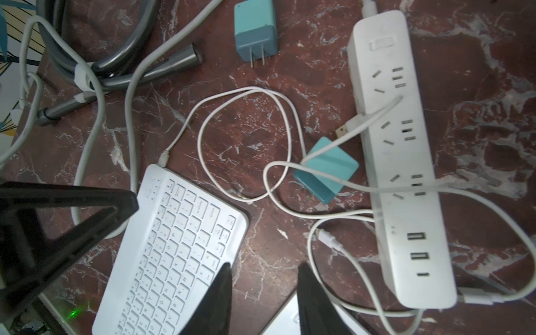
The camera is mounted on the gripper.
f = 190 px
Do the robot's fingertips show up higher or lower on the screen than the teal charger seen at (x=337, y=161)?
Lower
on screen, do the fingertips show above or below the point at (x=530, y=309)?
Above
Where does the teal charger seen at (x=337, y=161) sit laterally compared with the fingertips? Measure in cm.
Right: 6.3 cm
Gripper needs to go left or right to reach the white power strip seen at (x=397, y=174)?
Right
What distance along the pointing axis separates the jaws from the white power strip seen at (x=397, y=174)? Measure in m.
0.070 m
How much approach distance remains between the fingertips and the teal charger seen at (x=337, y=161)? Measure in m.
0.087 m
